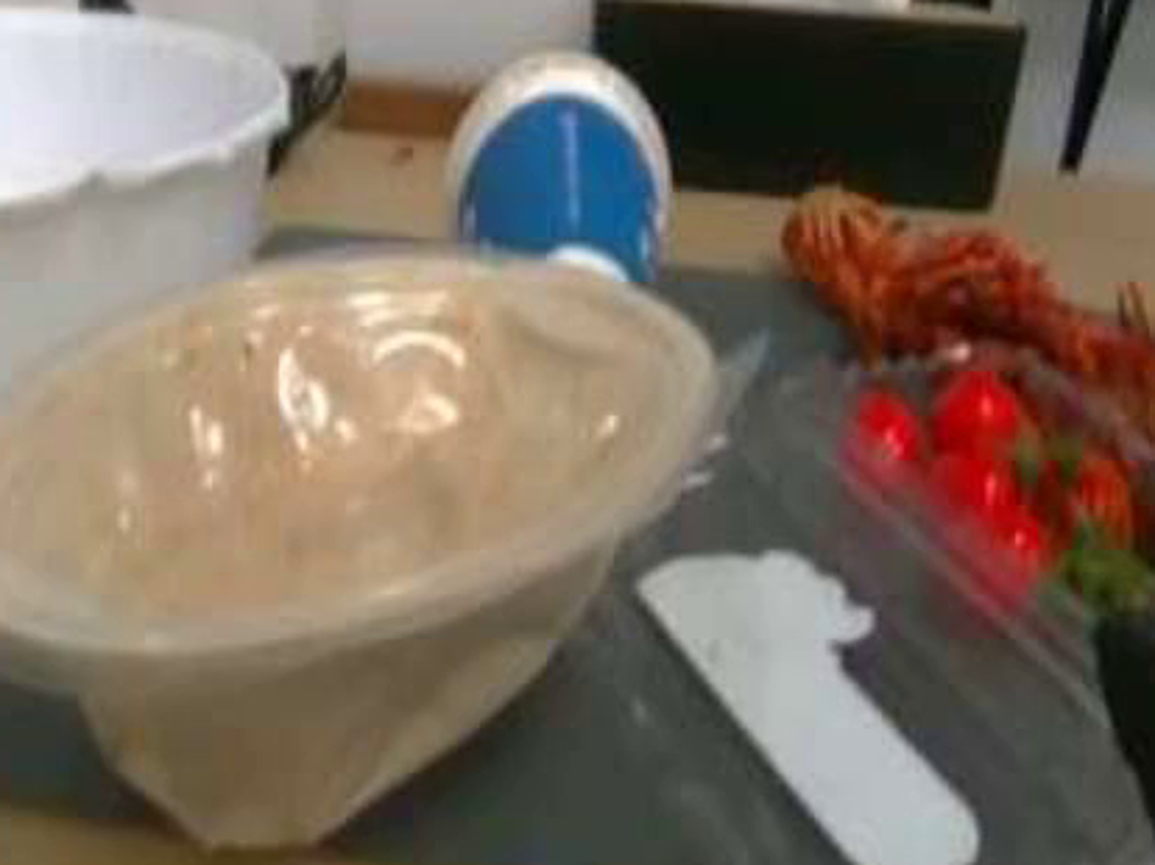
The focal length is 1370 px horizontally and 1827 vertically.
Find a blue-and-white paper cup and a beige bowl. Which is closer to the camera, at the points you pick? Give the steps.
Blue-and-white paper cup: at (556, 149), depth ≈ 48.8 cm
Beige bowl: at (297, 520), depth ≈ 36.2 cm
Compare the depths: 36.2 < 48.8
Closer: beige bowl
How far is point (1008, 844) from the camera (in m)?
0.32
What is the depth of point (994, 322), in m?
0.54
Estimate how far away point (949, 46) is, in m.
0.72
